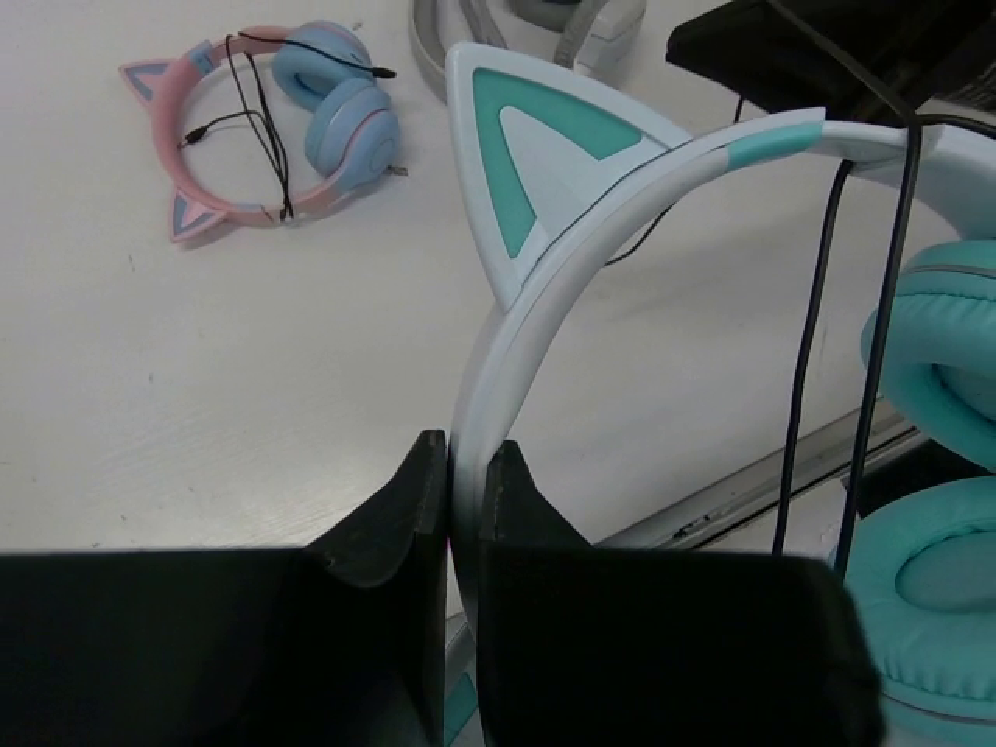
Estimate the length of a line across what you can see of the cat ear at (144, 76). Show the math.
Physical size ≈ 3.3 cm
Opposite edges: (123, 65), (157, 83)
Apparent size = √((157 - 123)² + (83 - 65)²) = 38 px
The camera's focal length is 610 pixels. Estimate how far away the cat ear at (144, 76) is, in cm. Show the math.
Distance from the camera = focal length × physical size / apparent size = 610 × 3.3 / 38 = 53.0 cm
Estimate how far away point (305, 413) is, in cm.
50.1
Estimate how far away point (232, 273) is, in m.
0.521
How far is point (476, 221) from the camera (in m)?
0.112
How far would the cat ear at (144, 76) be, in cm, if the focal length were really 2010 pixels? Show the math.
Distance from the camera = focal length × physical size / apparent size = 2010 × 3.3 / 38 = 174.6 cm
